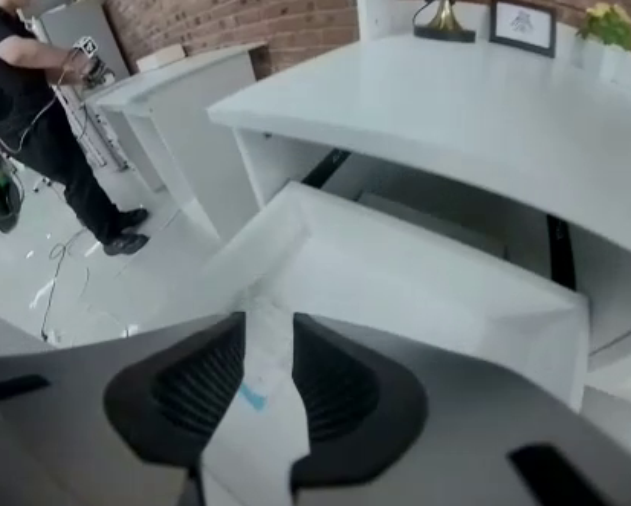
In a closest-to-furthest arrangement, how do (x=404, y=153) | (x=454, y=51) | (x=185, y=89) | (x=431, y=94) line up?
(x=404, y=153), (x=431, y=94), (x=454, y=51), (x=185, y=89)

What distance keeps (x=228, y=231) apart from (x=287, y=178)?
81.9cm

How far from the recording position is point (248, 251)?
23.9cm

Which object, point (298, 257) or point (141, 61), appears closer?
point (298, 257)

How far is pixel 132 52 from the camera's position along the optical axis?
1.04m

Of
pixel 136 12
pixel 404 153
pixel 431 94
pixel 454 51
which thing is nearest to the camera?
pixel 404 153

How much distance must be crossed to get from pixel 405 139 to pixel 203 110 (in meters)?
0.78

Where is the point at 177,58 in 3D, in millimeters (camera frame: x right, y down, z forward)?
(-724, -1039, 830)

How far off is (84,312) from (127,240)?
44.7 cm

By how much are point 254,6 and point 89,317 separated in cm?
158.5

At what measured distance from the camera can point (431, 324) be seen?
9.88 inches

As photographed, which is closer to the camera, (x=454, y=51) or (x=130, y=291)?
(x=454, y=51)

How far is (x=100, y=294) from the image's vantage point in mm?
899

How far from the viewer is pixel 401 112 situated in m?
0.13

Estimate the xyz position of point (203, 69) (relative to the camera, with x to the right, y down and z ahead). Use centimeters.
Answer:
(-34.5, -58.3, 53.6)

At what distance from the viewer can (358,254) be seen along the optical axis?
0.928 ft

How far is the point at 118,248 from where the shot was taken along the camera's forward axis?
1.00 metres

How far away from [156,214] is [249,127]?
1432 millimetres

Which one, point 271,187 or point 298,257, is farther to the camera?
point 298,257

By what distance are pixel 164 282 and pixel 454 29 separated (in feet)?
4.33

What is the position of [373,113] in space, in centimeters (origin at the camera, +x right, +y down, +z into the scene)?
(3.9, -8.4, 12.7)

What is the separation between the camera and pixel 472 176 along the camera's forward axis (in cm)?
10.1

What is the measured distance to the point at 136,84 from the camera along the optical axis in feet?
1.84
